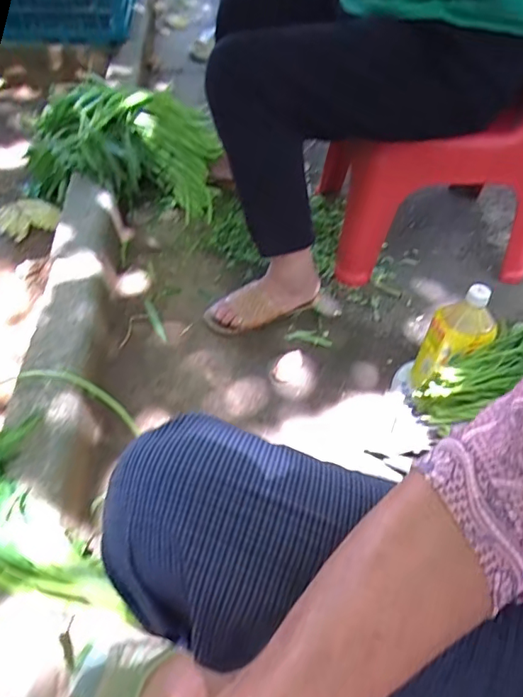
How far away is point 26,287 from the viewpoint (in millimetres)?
1005

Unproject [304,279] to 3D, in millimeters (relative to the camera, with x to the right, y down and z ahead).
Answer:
(83, -134, 993)

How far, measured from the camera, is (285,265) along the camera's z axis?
0.95 metres

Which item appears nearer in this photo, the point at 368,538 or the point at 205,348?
the point at 368,538

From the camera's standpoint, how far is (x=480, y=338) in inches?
30.90

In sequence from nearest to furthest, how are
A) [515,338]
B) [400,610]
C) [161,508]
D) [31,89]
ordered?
[400,610] < [161,508] < [515,338] < [31,89]

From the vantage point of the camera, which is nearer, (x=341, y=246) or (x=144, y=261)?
(x=144, y=261)

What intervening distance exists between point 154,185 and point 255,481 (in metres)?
1.06

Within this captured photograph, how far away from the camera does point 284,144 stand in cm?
80.0

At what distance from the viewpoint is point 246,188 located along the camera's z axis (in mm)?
858

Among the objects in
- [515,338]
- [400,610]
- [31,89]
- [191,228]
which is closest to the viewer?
[400,610]

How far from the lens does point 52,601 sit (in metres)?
0.55

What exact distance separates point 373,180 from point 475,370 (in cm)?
43.6

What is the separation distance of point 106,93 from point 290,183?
0.50m

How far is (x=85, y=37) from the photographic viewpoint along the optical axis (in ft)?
5.46

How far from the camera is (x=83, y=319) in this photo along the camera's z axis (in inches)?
31.82

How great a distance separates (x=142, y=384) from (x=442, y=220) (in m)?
0.87

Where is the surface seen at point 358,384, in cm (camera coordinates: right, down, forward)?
(17.3, 6.4, 91.3)

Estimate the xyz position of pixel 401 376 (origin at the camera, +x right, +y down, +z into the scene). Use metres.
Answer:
(0.253, 0.051, 0.924)

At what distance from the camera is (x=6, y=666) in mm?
520

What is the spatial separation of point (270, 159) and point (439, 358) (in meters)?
0.41

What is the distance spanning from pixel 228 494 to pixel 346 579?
0.239 feet

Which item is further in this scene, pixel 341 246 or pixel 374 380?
pixel 341 246
